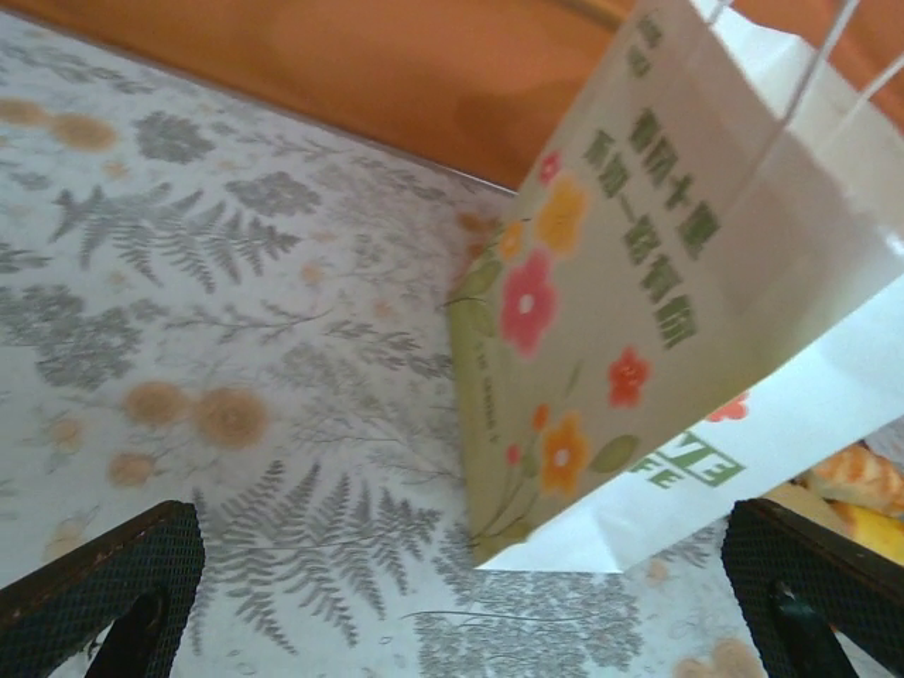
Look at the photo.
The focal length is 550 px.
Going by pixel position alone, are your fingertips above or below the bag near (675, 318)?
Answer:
below
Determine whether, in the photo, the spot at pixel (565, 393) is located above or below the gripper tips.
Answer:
above
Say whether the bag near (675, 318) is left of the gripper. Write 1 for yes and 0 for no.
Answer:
0
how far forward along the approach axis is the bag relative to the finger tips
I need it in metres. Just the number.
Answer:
0.132
